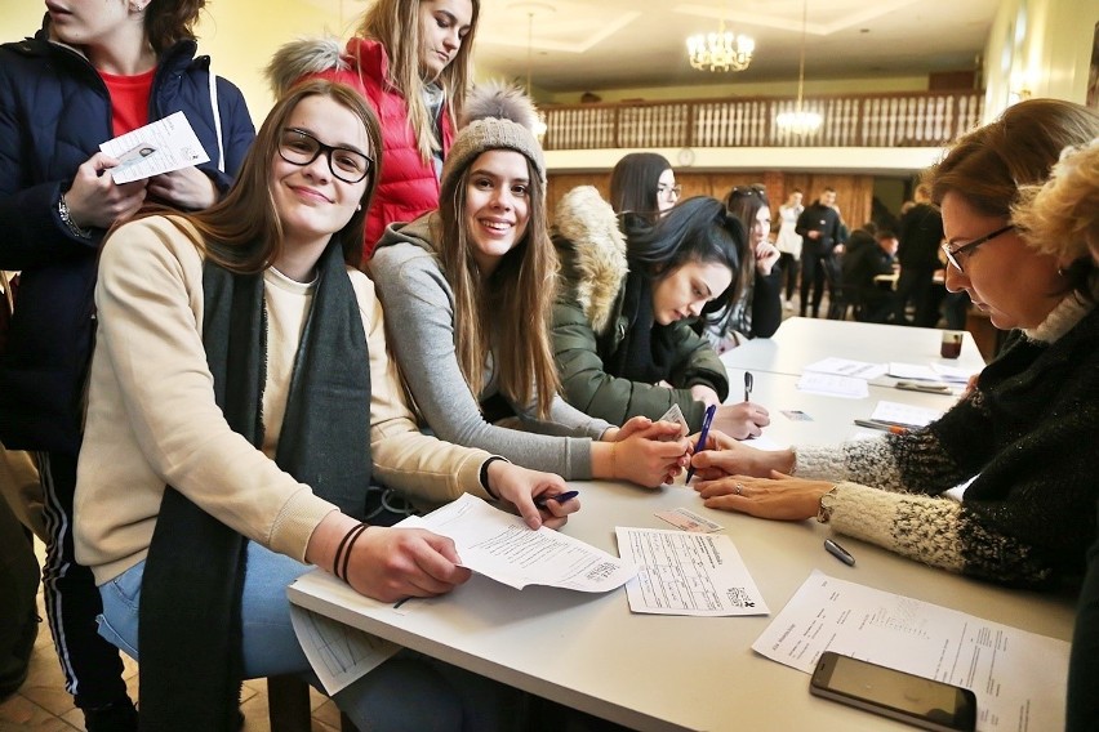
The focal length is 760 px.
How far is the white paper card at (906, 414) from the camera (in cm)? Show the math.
Opposite edges: (874, 409), (937, 419)
Physical span across the view ~ 17.9 cm
Span in pixels = sqrt((937 - 874)**2 + (419 - 409)**2) = 64 px
Depth = focal length * physical span / span in pixels = 760 * 17.9 / 64 = 212.6 cm
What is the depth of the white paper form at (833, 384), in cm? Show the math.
Opposite edges: (797, 382), (869, 392)
Physical span across the view ~ 23.3 cm
Span in pixels = sqrt((869 - 797)**2 + (392 - 382)**2) = 73 px
Depth = focal length * physical span / span in pixels = 760 * 23.3 / 73 = 242.6 cm
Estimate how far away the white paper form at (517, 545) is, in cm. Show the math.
Opposite edges: (396, 523), (637, 570)
Physical span across the view ~ 35.0 cm
Span in pixels = sqrt((637 - 396)**2 + (570 - 523)**2) = 246 px
Depth = focal length * physical span / span in pixels = 760 * 35.0 / 246 = 108.1 cm
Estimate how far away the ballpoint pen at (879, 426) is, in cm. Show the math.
Opposite edges: (853, 421), (909, 430)
Physical span across the view ~ 14.8 cm
Span in pixels = sqrt((909 - 853)**2 + (430 - 421)**2) = 57 px
Depth = focal length * physical span / span in pixels = 760 * 14.8 / 57 = 197.3 cm
